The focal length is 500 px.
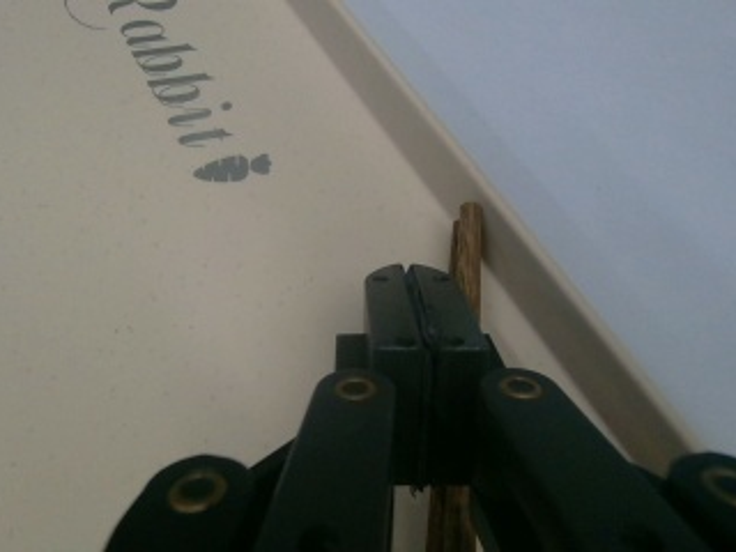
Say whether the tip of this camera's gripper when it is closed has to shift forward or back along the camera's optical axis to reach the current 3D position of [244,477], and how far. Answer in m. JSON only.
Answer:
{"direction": "back", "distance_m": 0.055}

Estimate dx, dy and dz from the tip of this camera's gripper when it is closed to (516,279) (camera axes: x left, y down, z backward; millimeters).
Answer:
(-26, -6, -1)

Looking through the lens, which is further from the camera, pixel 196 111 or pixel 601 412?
pixel 196 111

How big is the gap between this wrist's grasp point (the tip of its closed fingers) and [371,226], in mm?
23

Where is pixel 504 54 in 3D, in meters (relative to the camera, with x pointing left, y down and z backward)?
(-0.040, -0.065, -0.147)

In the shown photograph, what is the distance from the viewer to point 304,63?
0.470 feet

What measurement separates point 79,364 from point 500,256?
0.326 ft

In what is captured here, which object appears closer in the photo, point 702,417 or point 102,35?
point 702,417

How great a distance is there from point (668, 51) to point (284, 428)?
149mm

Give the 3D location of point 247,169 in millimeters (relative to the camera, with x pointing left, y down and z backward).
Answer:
(32, -28, -131)

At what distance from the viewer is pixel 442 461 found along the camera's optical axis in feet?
0.26

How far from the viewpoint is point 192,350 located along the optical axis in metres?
0.11

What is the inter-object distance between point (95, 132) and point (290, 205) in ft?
0.20

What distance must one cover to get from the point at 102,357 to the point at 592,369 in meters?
0.11

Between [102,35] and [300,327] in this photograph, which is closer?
[300,327]

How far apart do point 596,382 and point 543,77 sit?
88 mm

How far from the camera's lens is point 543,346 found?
110 millimetres

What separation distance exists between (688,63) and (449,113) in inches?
2.81

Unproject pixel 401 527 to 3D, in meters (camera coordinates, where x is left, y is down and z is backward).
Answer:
(-0.006, 0.042, -0.084)

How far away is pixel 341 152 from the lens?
5.18 inches

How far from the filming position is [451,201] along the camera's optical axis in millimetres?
122

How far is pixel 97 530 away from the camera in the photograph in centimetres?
10.0

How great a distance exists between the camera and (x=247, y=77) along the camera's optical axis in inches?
5.60

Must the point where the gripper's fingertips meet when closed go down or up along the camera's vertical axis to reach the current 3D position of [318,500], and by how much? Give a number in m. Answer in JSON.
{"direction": "down", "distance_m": 0.017}

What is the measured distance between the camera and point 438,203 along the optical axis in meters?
0.12
